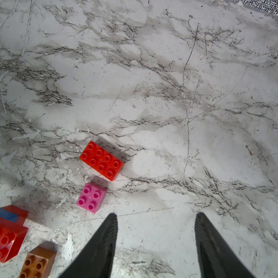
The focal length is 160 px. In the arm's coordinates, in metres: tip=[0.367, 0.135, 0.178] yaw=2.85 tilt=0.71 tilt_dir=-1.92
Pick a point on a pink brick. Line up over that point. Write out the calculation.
Pink brick: pixel (91, 197)
Going straight down, the gripper lands at: (153, 194)
Offset right in the picture: about -0.094 m
Offset up in the picture: about -0.002 m
Picture right, in the arm's axes = (cos(yaw), sin(yaw)) = (cos(2.85), sin(2.85)) = (-0.958, 0.287)
Picture up, in the arm's axes = (-sin(yaw), cos(yaw)) = (-0.287, -0.958)
Move = offset right * picture right + offset up * picture up = -0.094 * (-0.958, 0.287) + (-0.002) * (-0.287, -0.958) = (0.091, -0.025) m
Goal = tip + move = (0.367, 0.135) + (0.091, -0.025) = (0.458, 0.110) m
Length of the move = sqrt(0.091^2 + (-0.025)^2) = 0.094 m
Lined up before moving (within 0.02 m)? 0.094 >= 0.02, so no
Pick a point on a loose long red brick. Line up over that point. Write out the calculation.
Loose long red brick: pixel (101, 160)
Going straight down, the gripper lands at: (153, 194)
Offset right in the picture: about -0.083 m
Offset up in the picture: about 0.049 m
Picture right, in the arm's axes = (cos(yaw), sin(yaw)) = (cos(2.85), sin(2.85)) = (-0.958, 0.287)
Picture up, in the arm's axes = (-sin(yaw), cos(yaw)) = (-0.287, -0.958)
Move = offset right * picture right + offset up * picture up = -0.083 * (-0.958, 0.287) + 0.049 * (-0.287, -0.958) = (0.065, -0.071) m
Goal = tip + move = (0.367, 0.135) + (0.065, -0.071) = (0.432, 0.064) m
Length of the move = sqrt(0.065^2 + (-0.071)^2) = 0.096 m
Lined up before moving (within 0.02 m)? 0.096 >= 0.02, so no
